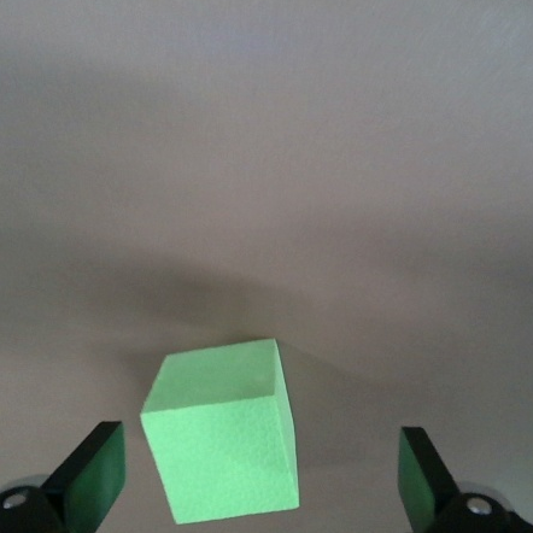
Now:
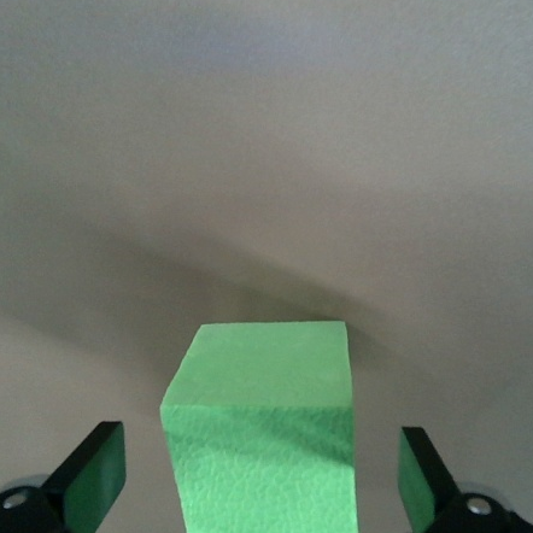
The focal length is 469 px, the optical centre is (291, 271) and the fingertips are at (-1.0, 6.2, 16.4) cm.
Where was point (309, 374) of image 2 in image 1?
[247, 378]
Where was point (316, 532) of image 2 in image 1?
[266, 493]
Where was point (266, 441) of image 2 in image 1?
[220, 430]
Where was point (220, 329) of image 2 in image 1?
[181, 357]
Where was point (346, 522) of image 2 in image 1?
[286, 482]
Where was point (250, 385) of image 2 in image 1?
[205, 392]
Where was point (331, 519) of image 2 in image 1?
[275, 481]
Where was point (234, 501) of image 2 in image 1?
[203, 479]
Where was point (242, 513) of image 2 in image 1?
[211, 487]
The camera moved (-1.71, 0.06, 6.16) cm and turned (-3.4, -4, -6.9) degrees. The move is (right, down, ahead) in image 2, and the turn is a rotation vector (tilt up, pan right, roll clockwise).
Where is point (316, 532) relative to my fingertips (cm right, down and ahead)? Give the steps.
In image 1: (266, 493)
Lens distortion: small
Without the rotation = (266, 493) rotated by (3.4, 4, 6.9) degrees = (275, 457)
Disparity in y = 457 - 532 = -75 px
Pixels from centre = 457 - 271 = 186 px
Depth = (focal length * move down - pixels from centre * move ahead) / disparity = (469 * 0.06 - 186 * 6.16) / (-75) = (28.14 - 1145.76) / (-75) = -1117.62 / (-75) = 14.9 cm
Right of the camera = (x - centre x) * depth / focal length = (316 - 291) * 14.9 / 469 = 0.8 cm
Down from the camera = (y - centre y) * depth / focal length = (532 - 271) * 14.9 / 469 = 8.3 cm
Offset = (right, down, depth) - fingertips = (0.8, 8.3, 14.9) - (-1.0, 6.2, 16.4) = (1.8, 2.1, -1.5) cm
Between the fingers? no
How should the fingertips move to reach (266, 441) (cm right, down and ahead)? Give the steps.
In image 1: (220, 430)
Lens distortion: small
Without the rotation = (220, 430) rotated by (3.4, 4, 6.9) degrees = (238, 391)
Disparity in y = 391 - 441 = -50 px
Pixels from centre = 391 - 271 = 120 px
Depth = (focal length * move down - pixels from centre * move ahead) / disparity = (469 * 0.06 - 120 * 6.16) / (-50) = (28.14 - 739.2) / (-50) = -711.06 / (-50) = 14.2 cm
Right of the camera = (x - centre x) * depth / focal length = (266 - 291) * 14.2 / 469 = -0.8 cm
Down from the camera = (y - centre y) * depth / focal length = (441 - 271) * 14.2 / 469 = 5.1 cm
Offset = (right, down, depth) - fingertips = (-0.8, 5.1, 14.2) - (-1.0, 6.2, 16.4) = (0.2, -1.1, -2.2) cm
Between the fingers? maybe
